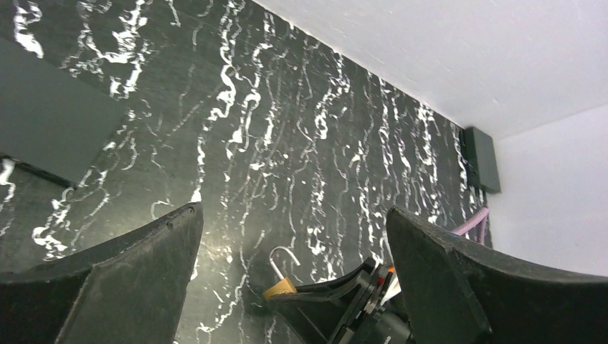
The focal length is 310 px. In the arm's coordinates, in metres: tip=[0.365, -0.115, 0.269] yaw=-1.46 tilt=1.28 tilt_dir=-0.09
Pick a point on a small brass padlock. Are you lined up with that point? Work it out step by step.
Small brass padlock: at (284, 287)
Where the gripper would land if lowered vertically: (170, 254)
Offset right in the image ~ 0.112 m
Offset up in the image ~ -0.034 m
Image right, in the arm's axes = (cos(yaw), sin(yaw)) = (cos(-1.46), sin(-1.46)) = (0.111, -0.994)
Image up, in the arm's axes = (-sin(yaw), cos(yaw)) = (0.994, 0.111)
Move = offset right * image right + offset up * image up = 0.112 * (0.111, -0.994) + (-0.034) * (0.994, 0.111) = (-0.021, -0.115) m
Target = tip + move = (0.365, -0.115) + (-0.021, -0.115) = (0.344, -0.230) m
Length of the move = sqrt((-0.021)**2 + (-0.115)**2) = 0.117 m
Lined up (within 0.02 m)? 0.117 >= 0.02, so no
